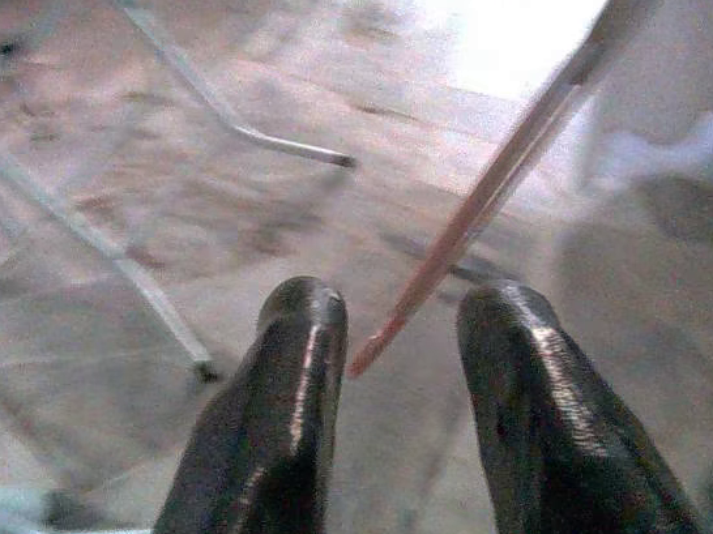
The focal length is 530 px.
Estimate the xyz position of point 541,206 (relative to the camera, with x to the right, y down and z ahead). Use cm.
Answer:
(32.5, -10.5, 92.9)

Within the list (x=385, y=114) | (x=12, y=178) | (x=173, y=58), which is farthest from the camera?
(x=385, y=114)

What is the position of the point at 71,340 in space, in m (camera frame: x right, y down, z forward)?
(-0.506, 0.130, 0.945)

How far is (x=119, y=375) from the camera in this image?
2.929 feet

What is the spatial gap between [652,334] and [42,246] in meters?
1.14

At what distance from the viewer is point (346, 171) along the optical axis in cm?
105.1

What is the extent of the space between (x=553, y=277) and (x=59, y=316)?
2.867ft

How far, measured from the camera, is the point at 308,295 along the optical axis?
9.2 centimetres

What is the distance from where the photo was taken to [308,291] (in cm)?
9.4

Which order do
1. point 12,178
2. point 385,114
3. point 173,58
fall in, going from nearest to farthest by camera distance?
1. point 12,178
2. point 173,58
3. point 385,114

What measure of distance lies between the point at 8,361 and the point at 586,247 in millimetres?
1023

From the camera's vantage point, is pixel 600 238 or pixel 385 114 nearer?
pixel 600 238

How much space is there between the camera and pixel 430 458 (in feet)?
2.43

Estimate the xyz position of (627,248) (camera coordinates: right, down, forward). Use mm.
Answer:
(448, -30, 866)

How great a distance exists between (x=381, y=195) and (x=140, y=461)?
60.9 centimetres

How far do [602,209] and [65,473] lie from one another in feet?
3.22

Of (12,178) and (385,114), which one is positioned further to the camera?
(385,114)

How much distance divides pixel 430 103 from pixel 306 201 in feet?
1.15

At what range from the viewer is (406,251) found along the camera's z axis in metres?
0.92

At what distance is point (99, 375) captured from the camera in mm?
899

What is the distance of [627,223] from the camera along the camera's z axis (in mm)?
887

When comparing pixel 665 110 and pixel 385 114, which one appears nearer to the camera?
pixel 665 110

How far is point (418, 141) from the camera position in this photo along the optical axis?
106.5 cm
